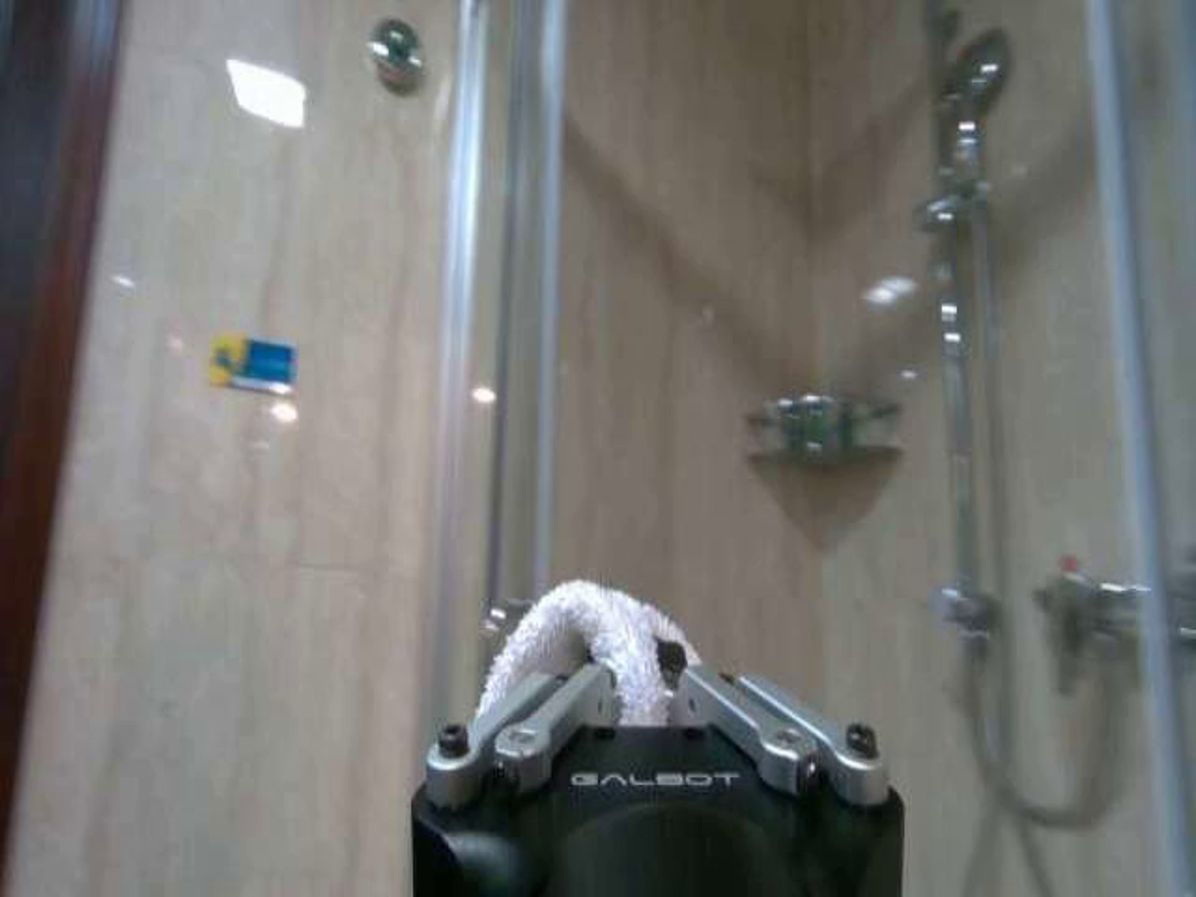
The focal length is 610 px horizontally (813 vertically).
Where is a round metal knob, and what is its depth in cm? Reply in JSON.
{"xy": [397, 51], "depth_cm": 112.5}
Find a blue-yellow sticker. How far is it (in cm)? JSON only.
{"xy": [243, 363], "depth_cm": 98.3}
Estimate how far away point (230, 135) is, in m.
1.02
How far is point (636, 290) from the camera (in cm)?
129.9
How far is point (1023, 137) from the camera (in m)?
1.05
